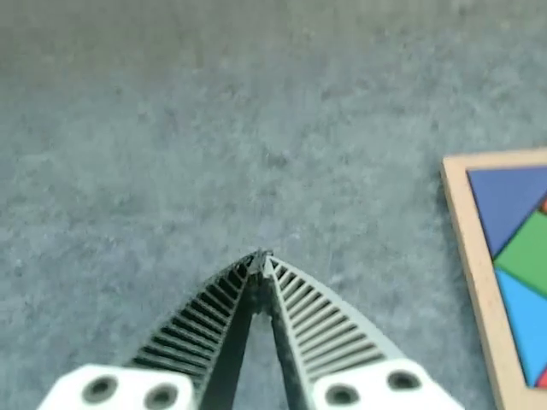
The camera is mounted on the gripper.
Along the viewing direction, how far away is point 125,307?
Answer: About 195 mm
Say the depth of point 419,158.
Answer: About 218 mm
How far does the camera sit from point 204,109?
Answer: About 264 mm
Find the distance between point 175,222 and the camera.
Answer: About 218 mm
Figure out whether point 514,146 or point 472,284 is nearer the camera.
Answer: Point 472,284
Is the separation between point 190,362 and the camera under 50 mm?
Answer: No
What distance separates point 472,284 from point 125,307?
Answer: About 165 mm
